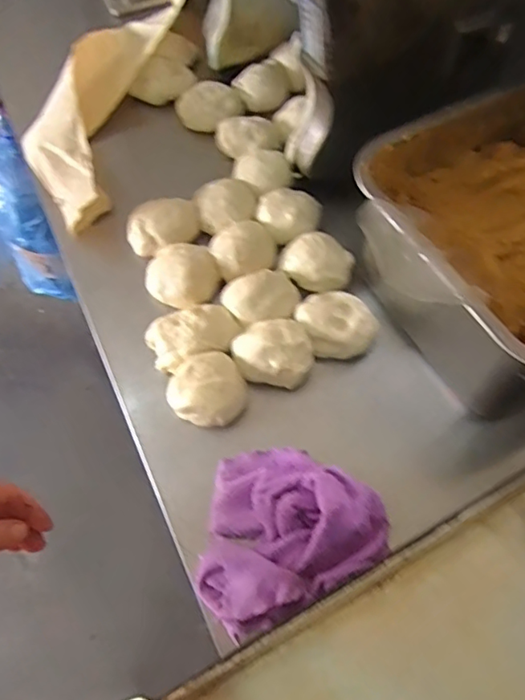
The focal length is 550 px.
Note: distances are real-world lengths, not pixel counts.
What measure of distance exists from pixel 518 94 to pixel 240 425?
414 millimetres

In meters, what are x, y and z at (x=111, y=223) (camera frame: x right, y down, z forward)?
(-0.180, -0.151, 0.652)

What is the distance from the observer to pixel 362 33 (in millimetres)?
469

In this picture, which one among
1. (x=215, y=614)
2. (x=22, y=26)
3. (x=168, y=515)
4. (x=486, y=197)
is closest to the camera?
(x=215, y=614)

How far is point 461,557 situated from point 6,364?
1348 mm

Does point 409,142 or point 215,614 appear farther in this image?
point 409,142

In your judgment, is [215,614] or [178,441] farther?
[178,441]

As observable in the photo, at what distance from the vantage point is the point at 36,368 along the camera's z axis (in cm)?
146.1

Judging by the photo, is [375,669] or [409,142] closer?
[375,669]

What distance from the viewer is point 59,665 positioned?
3.730 feet

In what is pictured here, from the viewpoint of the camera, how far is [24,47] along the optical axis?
104.3 centimetres

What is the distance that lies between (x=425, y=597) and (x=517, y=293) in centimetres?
26.8

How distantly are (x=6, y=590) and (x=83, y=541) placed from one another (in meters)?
0.183

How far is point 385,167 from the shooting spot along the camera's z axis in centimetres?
49.1

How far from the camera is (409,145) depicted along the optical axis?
489 millimetres

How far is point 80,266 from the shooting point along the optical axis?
63.8cm

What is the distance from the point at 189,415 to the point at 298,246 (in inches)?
8.40

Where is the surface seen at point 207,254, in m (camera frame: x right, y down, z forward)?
(-0.059, -0.101, 0.583)

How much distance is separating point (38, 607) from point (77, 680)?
177 millimetres

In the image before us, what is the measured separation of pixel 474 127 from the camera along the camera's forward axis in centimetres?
53.3

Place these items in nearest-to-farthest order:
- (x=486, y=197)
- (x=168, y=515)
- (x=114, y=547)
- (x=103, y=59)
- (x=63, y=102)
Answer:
1. (x=168, y=515)
2. (x=486, y=197)
3. (x=63, y=102)
4. (x=103, y=59)
5. (x=114, y=547)

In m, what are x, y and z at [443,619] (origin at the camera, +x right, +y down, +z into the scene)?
(0.128, 0.191, 0.388)

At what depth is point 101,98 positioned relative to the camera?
80.8cm
